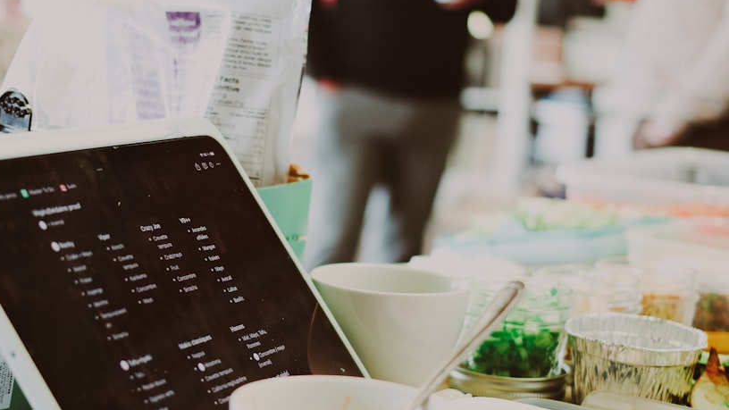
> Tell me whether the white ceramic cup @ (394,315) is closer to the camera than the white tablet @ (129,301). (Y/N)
N.
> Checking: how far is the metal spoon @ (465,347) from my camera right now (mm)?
Approx. 732 millimetres.
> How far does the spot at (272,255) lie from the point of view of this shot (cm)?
Approx. 86.6 centimetres.
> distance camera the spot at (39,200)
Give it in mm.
Approx. 757 millimetres.
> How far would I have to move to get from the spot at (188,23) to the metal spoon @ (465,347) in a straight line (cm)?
Approx. 37.0 centimetres.
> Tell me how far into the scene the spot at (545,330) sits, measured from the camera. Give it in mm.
Approx. 987 millimetres.
